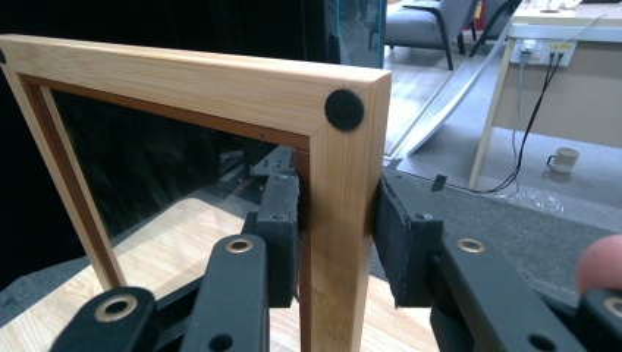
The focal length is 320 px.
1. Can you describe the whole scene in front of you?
Your black gripper jaws are closed around the side of a light wooden frame that has a clear pane and a round black pad on its corner. Below it is a light wood surface, with black material behind it on the left. In the background on the right are a grey chair, a desk with sockets and cables, and a pale mug on the floor.
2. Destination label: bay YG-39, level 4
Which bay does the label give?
The label gives bay YG-39.
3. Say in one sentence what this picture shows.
A black two-jaw gripper is holding one side of a light wooden frame with a clear pane, above a light wood surface.
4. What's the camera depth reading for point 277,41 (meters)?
1.186
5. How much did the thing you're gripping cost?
Can't tell from the photo.
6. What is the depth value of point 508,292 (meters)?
0.056
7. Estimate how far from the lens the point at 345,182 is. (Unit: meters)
0.084
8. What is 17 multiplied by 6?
102
